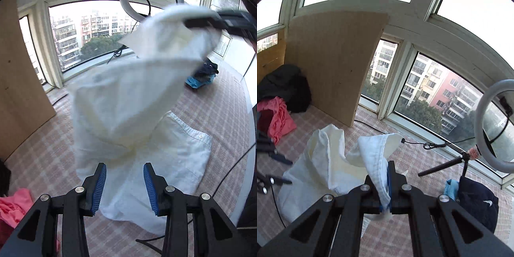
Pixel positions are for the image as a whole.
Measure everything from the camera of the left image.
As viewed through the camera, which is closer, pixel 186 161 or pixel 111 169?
pixel 111 169

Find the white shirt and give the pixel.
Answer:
(127, 111)

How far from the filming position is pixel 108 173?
0.199 meters

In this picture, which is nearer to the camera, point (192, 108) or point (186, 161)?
point (186, 161)

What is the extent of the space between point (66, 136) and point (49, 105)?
0.109 m

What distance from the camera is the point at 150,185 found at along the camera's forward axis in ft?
0.286

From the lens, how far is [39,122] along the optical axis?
0.274 metres

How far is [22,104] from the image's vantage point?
8.58 inches

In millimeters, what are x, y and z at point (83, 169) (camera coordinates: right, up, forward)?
(-85, -76, 208)

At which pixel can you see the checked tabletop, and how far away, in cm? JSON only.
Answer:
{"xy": [216, 111], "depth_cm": 36.1}

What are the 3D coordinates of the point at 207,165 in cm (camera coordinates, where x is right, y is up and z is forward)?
(20.0, -9.0, 24.6)

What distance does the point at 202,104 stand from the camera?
36.9 cm

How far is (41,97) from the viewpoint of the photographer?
252 mm

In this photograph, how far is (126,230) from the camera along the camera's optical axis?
0.164 metres

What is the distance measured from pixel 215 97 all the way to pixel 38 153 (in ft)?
2.137

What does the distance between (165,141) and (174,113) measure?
0.110 metres

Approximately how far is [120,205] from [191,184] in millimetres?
150

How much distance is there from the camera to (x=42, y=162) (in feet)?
0.728
